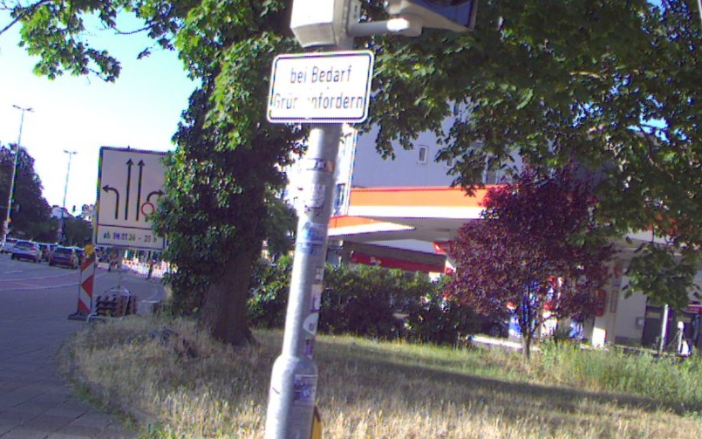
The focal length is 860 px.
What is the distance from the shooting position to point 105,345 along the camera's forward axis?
11.3 metres

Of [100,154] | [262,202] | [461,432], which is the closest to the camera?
[461,432]

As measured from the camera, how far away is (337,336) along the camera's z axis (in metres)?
17.6

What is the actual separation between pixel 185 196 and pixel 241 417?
4887mm

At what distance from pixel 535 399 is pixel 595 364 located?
2.94 metres

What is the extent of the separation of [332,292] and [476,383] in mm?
7566

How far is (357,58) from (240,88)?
510cm

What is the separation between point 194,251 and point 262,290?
6463mm

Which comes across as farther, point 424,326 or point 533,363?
point 424,326

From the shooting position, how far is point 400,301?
19.1m

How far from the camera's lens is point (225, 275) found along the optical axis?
11665 mm

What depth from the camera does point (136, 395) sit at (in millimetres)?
7764

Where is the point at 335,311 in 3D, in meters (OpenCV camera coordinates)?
(-0.34, 1.86, 18.00)

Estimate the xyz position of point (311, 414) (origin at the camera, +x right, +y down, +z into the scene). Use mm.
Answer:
(-345, 1657, 7473)

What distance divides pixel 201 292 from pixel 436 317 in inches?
311

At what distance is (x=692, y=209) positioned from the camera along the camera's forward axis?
7849 millimetres

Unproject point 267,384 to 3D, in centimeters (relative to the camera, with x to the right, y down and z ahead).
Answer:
(-90, 169, 910)

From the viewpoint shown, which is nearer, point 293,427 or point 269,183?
point 293,427

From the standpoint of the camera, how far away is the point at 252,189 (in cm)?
1162

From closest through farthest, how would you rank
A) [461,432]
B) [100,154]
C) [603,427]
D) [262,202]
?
[461,432] < [603,427] < [262,202] < [100,154]

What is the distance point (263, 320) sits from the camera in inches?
691

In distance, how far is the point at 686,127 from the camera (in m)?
8.63

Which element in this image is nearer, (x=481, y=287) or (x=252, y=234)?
(x=252, y=234)
